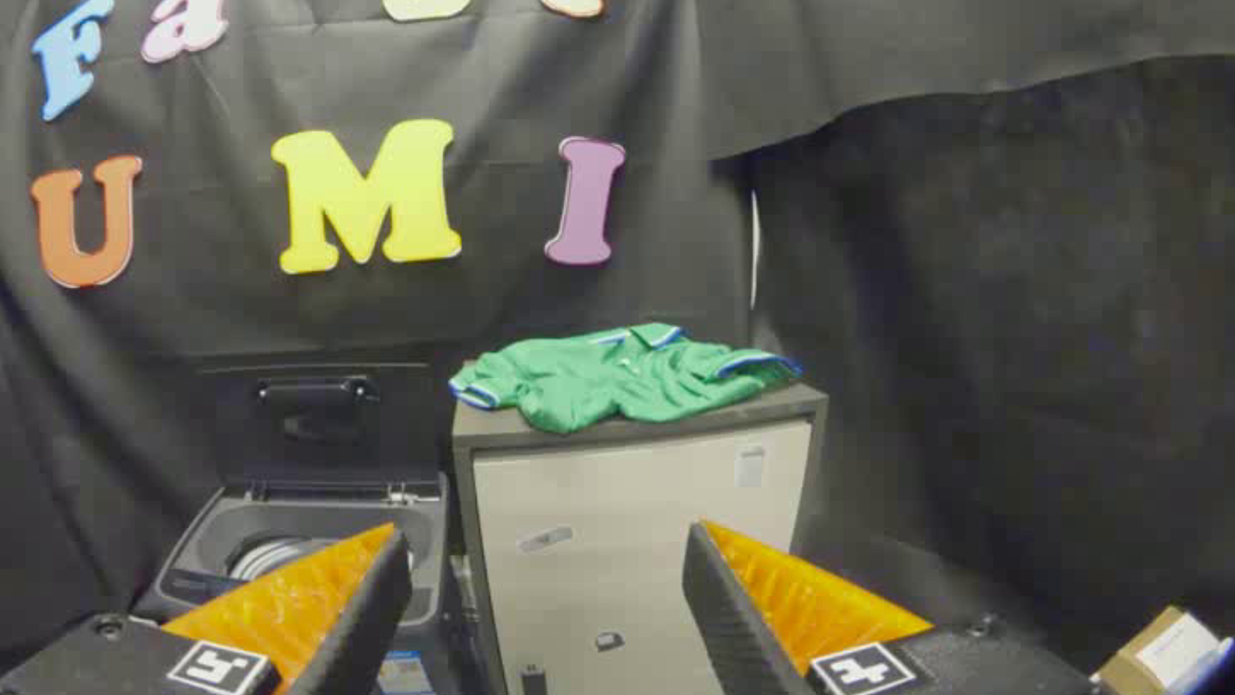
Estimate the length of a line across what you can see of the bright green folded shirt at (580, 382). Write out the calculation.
Real size ≈ 36.6 cm
Edge pixels: (455, 398), (783, 357)
Size in the image = √((783 - 455)² + (398 - 357)²) = 331 px
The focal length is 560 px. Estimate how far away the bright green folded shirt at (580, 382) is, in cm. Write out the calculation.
Depth = focal length × real size / size in the image = 560 × 36.6 / 331 = 61.9 cm
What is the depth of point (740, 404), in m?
0.56
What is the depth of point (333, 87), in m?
0.96
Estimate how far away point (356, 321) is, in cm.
106.8
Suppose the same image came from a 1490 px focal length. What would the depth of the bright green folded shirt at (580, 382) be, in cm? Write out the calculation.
Depth = focal length × real size / size in the image = 1490 × 36.6 / 331 = 164.8 cm
